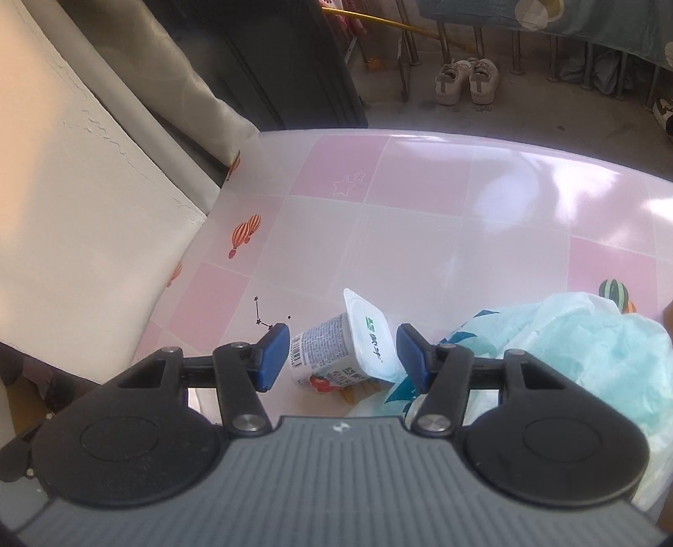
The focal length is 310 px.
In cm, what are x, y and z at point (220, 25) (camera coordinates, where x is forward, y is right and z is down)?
(37.1, -19.6, -37.5)

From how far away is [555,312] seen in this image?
15.9 centimetres

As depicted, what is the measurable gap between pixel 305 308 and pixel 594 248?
0.26 meters

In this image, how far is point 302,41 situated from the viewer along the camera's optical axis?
0.53 m

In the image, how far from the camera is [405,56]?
43.72 inches

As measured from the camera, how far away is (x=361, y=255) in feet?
0.93

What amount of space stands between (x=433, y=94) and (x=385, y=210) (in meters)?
0.97

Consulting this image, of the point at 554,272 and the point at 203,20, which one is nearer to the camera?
the point at 554,272

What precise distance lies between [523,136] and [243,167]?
847 mm

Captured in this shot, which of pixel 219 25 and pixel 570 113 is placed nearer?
pixel 219 25

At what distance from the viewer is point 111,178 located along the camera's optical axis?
0.27 metres

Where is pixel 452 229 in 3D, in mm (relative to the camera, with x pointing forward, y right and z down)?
(262, 97, -26)

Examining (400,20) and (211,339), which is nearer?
(211,339)

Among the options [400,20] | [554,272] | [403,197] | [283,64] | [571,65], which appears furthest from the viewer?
[400,20]

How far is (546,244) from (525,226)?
2.5cm

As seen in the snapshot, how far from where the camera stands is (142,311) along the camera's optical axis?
347mm

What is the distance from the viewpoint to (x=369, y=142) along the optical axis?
0.35 metres

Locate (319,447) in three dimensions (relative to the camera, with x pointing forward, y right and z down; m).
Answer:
(0.051, -0.004, 0.035)

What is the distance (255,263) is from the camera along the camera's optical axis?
328mm

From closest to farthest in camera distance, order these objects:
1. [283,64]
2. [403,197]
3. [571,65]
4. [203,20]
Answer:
[403,197] < [203,20] < [283,64] < [571,65]

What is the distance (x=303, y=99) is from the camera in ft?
1.94

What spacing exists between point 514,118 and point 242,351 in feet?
3.59

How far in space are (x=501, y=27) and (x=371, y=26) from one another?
56.4cm
